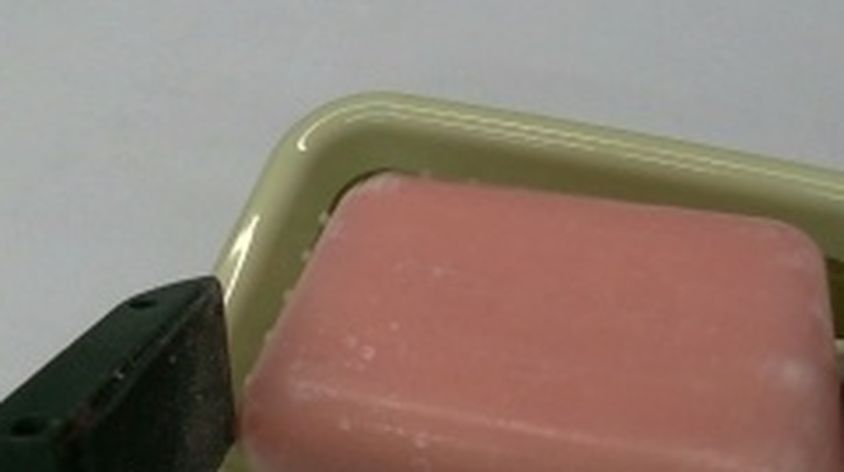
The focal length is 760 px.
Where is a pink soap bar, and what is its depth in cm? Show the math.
Location: (541, 386)
Endpoints: (276, 326), (840, 420)
Size in pixels = √((840 - 276)² + (420 - 326)²) = 572 px
Physical size ≈ 7.3 cm
Depth = focal length · physical size / size in pixels = 760 · 7.3 / 572 = 9.7 cm
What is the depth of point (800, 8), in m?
0.188
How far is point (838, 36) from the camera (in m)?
0.182
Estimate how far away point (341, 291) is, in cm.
11.4
